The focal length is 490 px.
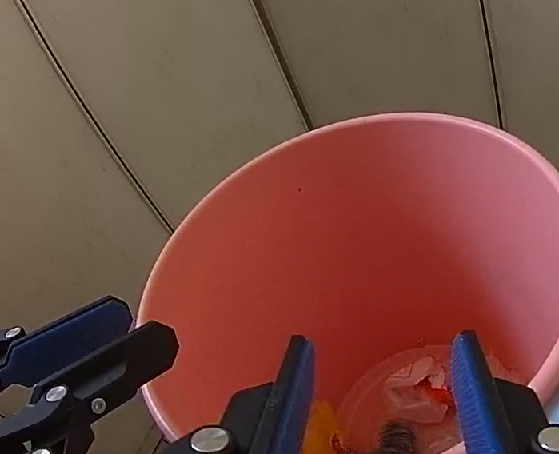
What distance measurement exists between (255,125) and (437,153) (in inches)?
23.38

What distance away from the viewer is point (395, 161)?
299 mm

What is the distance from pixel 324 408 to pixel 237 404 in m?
0.299

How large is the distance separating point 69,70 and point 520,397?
0.601 metres

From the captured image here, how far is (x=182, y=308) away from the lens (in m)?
0.272

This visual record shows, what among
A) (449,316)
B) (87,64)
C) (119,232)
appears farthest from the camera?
(119,232)

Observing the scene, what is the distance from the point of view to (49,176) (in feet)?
1.807

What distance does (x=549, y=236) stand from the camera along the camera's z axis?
0.689 feet

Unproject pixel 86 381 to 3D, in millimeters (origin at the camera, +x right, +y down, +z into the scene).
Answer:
(-62, 48, 142)

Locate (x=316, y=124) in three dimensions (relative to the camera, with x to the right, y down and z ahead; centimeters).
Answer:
(6.9, -20.1, 94.8)

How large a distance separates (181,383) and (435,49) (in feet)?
2.061

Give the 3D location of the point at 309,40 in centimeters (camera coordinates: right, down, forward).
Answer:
(4.2, -31.6, 79.6)

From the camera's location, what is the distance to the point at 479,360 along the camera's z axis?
99mm

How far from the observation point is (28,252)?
1.771 feet

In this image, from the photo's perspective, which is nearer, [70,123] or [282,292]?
[282,292]

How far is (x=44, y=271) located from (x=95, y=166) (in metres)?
0.146

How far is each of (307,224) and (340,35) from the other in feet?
1.742

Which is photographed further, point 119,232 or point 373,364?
point 119,232

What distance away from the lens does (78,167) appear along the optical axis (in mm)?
582

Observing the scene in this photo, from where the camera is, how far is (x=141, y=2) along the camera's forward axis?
1.996 ft

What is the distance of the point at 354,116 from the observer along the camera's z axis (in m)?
0.877

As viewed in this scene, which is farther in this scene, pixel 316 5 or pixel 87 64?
pixel 316 5

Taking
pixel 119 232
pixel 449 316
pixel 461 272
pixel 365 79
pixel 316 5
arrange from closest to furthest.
pixel 461 272
pixel 449 316
pixel 119 232
pixel 316 5
pixel 365 79
